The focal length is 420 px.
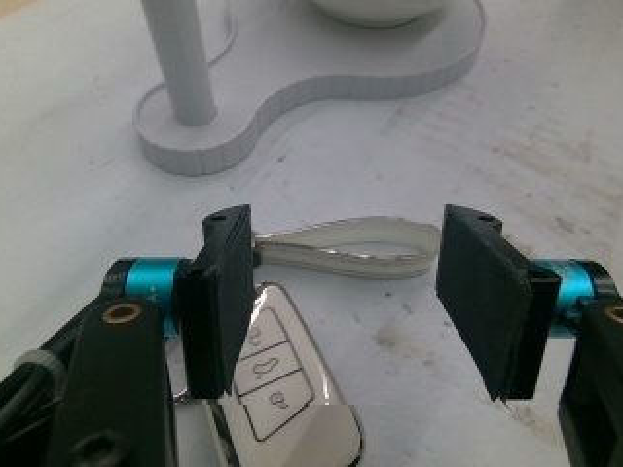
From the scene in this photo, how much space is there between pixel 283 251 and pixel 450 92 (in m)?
0.152

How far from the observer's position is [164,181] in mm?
197

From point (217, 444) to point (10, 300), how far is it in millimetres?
102

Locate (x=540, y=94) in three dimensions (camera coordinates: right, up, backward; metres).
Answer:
(0.137, 0.083, -0.252)

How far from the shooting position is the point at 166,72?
18.0cm

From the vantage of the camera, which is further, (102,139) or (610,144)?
(610,144)

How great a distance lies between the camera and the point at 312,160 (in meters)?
0.210

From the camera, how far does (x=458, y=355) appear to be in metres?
0.160

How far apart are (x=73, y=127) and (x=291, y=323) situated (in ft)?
0.518

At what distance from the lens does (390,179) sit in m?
0.206

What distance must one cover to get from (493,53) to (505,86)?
34mm

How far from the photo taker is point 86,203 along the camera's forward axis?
187 millimetres

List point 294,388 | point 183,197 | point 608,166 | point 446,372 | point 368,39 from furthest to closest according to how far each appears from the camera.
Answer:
1. point 368,39
2. point 608,166
3. point 183,197
4. point 446,372
5. point 294,388

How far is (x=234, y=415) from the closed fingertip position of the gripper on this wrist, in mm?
57

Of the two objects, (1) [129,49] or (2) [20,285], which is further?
(1) [129,49]

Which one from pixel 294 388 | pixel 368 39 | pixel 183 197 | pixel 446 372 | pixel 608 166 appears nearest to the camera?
pixel 294 388

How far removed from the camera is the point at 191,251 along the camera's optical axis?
177 millimetres

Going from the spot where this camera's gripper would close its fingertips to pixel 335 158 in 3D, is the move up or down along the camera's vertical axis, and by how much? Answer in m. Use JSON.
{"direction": "up", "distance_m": 0.045}

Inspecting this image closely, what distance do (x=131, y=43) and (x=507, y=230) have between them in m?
0.237

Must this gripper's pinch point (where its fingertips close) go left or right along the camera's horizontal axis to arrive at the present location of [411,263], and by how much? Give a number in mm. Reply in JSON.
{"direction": "right", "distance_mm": 30}

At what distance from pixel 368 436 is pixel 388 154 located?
13.3 centimetres

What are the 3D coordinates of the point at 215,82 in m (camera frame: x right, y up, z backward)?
(-0.050, 0.078, -0.219)

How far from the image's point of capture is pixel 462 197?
20.3cm

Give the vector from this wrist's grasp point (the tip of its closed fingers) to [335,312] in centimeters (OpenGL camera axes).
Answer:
(0.0, -2.3, -5.3)

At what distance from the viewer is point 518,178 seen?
8.36 inches

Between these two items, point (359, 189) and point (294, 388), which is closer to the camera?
point (294, 388)

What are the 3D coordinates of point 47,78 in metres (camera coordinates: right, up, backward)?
(-0.146, 0.086, -0.232)
